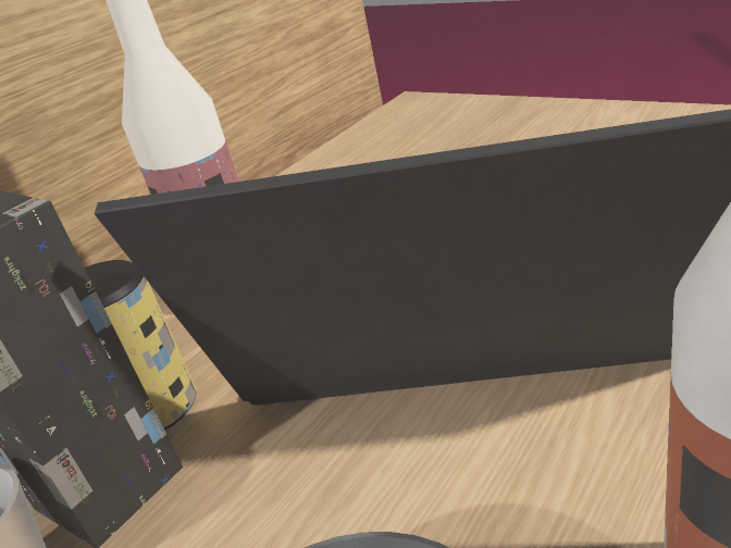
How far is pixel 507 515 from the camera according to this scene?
16.12 inches

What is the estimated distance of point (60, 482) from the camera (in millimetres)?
427

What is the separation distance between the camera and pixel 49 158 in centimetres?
74.8

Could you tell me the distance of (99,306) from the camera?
0.428 metres

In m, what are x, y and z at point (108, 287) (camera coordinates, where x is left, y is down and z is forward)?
(0.176, 0.009, 0.491)

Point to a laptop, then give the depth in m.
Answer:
(443,258), 0.397 m

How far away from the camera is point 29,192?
738 millimetres

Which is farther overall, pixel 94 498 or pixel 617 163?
pixel 94 498

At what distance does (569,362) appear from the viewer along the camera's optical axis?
493 mm

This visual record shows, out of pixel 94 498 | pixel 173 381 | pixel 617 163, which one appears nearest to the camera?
pixel 617 163

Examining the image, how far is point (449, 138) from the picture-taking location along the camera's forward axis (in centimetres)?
91.9

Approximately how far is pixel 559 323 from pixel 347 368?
0.498 ft

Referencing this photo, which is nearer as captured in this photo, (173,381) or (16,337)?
(16,337)

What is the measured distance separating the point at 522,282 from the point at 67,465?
0.293 m

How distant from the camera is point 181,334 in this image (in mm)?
650

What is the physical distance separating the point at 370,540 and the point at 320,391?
171 millimetres

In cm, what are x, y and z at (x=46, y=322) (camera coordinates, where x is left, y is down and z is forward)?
(17.8, 2.7, 40.3)

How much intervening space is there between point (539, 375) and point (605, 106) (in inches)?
21.21
